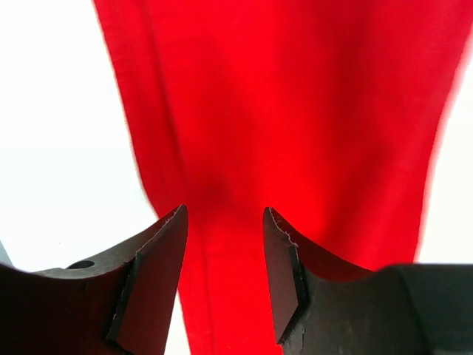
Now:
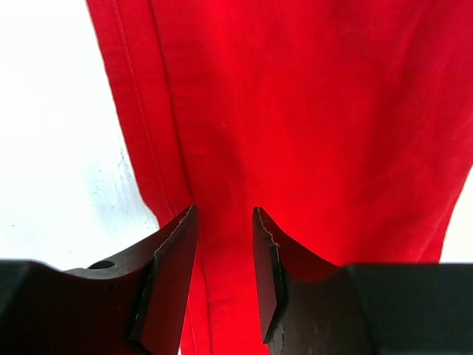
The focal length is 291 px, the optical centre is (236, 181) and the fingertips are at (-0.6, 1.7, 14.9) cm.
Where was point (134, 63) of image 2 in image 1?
[128, 33]
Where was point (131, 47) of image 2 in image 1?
[124, 20]
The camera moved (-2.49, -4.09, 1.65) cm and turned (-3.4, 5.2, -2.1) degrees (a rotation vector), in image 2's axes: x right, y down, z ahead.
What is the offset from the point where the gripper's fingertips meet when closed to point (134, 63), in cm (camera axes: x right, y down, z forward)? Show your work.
Same point in image 1: (128, 33)
Lens distortion: small
Without the rotation = (128, 33) rotated by (3.4, -5.2, 2.1) degrees = (99, -1)
Parallax in y = -1 − 63 = -64 px
Pixels from centre = -1 − 181 = -182 px
Depth = (focal length × move down − pixels from centre × move ahead) / parallax = (291 × (-4.09) − (-182) × 1.65) / (-64) = (-1190.19 − (-300.3)) / (-64) = -889.89 / (-64) = 13.9 cm
Right of the camera = (x − centre x) × depth / focal length = (134 − 236) × 13.9 / 291 = -4.9 cm
Down from the camera = (y − centre y) × depth / focal length = (63 − 181) × 13.9 / 291 = -5.6 cm
From the fingertips = (right, down, depth) − fingertips = (-4.9, -5.6, 13.9) − (-0.6, 1.7, 14.9) = (-4.3, -7.3, -1.0) cm
Is that point where the fingertips would close? no
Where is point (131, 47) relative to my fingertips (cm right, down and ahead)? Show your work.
Same point in image 1: (124, 20)
Lens distortion: small
Without the rotation = (124, 20) rotated by (3.4, -5.2, 2.1) degrees = (94, -15)
Parallax in y = -15 − 47 = -62 px
Pixels from centre = -15 − 181 = -196 px
Depth = (focal length × move down − pixels from centre × move ahead) / parallax = (291 × (-4.09) − (-196) × 1.65) / (-62) = (-1190.19 − (-323.4)) / (-62) = -866.79 / (-62) = 14.0 cm
Right of the camera ≈ -5.2 cm
Down from the camera ≈ -6.5 cm
From the fingertips = (right, down, depth) − fingertips = (-5.2, -6.5, 14.0) − (-0.6, 1.7, 14.9) = (-4.6, -8.2, -0.9) cm
Is that point where the fingertips would close? no
